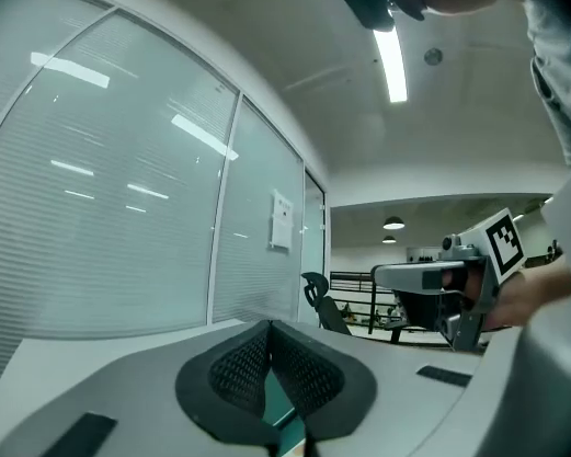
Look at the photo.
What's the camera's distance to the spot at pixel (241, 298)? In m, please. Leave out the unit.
1.018
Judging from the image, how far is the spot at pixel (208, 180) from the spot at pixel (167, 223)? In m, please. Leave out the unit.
0.350
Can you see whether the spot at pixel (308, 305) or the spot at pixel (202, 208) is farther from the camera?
spot at pixel (308, 305)
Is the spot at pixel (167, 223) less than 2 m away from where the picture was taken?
Yes.
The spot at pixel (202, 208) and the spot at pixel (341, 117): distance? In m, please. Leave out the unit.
3.004
